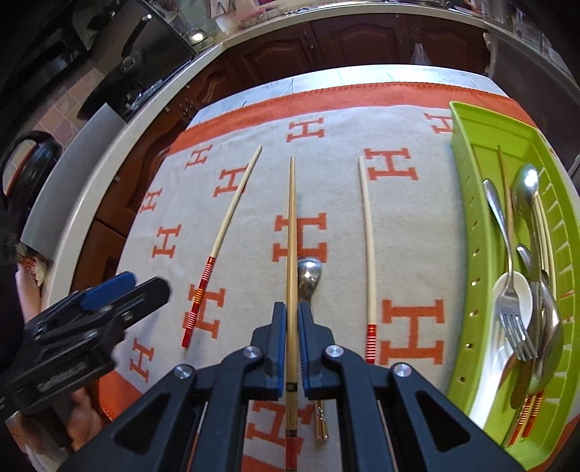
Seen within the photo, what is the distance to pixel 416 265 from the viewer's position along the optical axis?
0.142m

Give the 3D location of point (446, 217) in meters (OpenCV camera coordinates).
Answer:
(0.126, -0.026, 0.146)

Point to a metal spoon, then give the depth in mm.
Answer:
[309,278], 162 mm

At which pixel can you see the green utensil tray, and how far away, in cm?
(467, 232), 13.0 cm

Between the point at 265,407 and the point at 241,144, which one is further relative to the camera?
the point at 241,144

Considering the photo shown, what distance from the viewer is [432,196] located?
0.157 meters

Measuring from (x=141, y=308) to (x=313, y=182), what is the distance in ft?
0.585

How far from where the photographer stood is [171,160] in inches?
13.52

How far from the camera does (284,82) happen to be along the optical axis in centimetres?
34.1

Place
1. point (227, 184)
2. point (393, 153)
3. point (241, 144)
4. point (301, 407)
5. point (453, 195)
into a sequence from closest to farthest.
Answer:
1. point (301, 407)
2. point (453, 195)
3. point (393, 153)
4. point (227, 184)
5. point (241, 144)

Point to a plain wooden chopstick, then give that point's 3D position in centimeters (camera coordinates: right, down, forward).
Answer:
(291, 232), at (0.0, -1.2, 15.0)

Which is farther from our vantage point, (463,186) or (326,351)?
(463,186)

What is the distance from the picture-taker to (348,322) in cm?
14.4

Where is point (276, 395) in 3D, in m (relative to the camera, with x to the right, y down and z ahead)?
(-0.005, 0.050, 0.065)

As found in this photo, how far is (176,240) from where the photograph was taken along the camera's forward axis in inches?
9.47

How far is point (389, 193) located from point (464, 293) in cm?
10.3

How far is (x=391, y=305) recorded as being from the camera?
0.138 m

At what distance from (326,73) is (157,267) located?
1.393ft

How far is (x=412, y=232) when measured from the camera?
0.500ft

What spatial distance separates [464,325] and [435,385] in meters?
0.044

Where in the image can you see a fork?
[513, 319]
